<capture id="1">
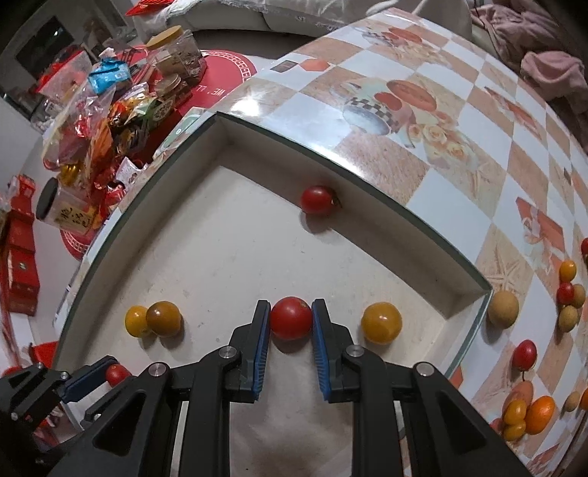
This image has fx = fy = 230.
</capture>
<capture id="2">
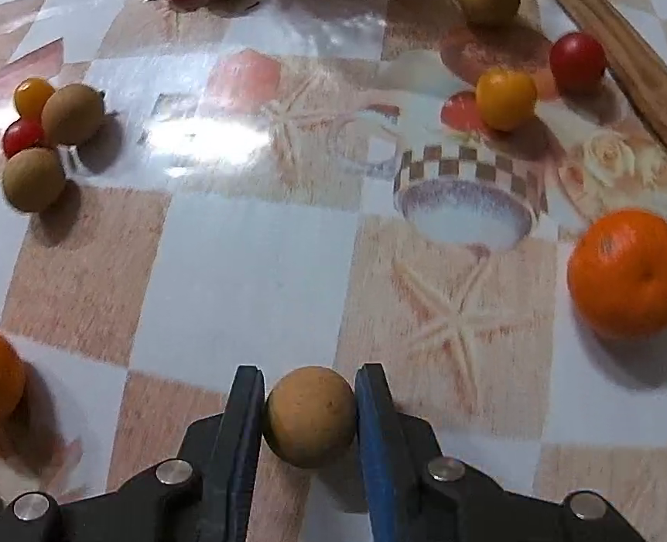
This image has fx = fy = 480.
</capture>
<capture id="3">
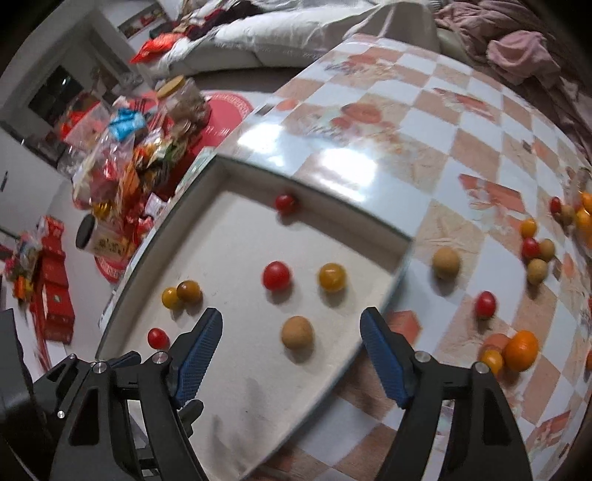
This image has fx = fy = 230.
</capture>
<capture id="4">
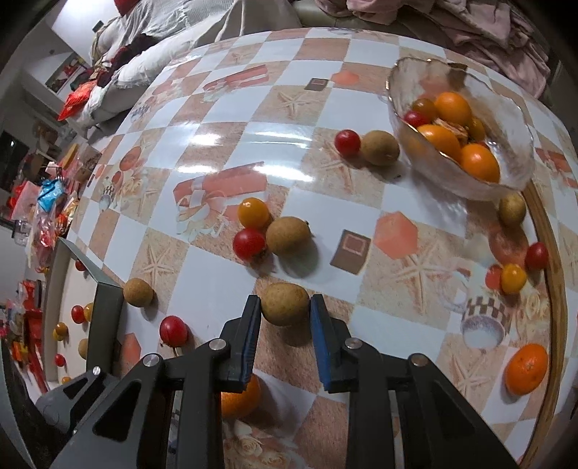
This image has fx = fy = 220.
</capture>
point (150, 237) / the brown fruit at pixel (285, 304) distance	15.4 cm.
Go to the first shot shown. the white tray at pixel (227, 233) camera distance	15.0 cm.
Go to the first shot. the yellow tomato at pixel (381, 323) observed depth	10.6 cm.
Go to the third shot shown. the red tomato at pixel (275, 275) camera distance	17.2 cm.
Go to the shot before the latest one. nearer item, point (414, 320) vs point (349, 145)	Point (414, 320).
